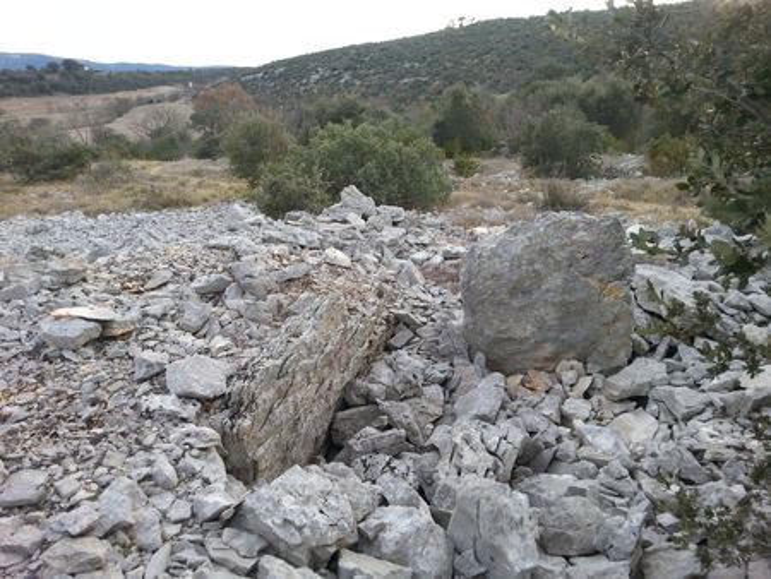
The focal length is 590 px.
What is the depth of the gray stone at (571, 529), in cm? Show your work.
Edge pixels: (538, 520), (604, 520)
Actual size ≈ 33.9 cm
Size in pixels = 604 - 538 = 66 px
Distance = focal length * actual size / size in pixels = 590 * 33.9 / 66 = 303.0 cm
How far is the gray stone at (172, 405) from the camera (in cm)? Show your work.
Edge pixels: (139, 401), (198, 411)
Actual size ≈ 35.2 cm
Size in pixels = sqrt((198 - 139)^2 + (411 - 401)^2) = 60 px
Distance = focal length * actual size / size in pixels = 590 * 35.2 / 60 = 346.1 cm
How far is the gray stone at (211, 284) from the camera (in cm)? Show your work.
Edge pixels: (190, 288), (232, 281)
Actual size ≈ 36.3 cm
Size in pixels = sqrt((232 - 190)^2 + (288 - 281)^2) = 43 px
Distance = focal length * actual size / size in pixels = 590 * 36.3 / 43 = 498.1 cm
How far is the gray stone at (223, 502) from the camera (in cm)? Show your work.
Edge pixels: (193, 515), (246, 487)
Actual size ≈ 28.3 cm
Size in pixels = sqrt((246 - 193)^2 + (515 - 487)^2) = 60 px
Distance = focal length * actual size / size in pixels = 590 * 28.3 / 60 = 278.3 cm
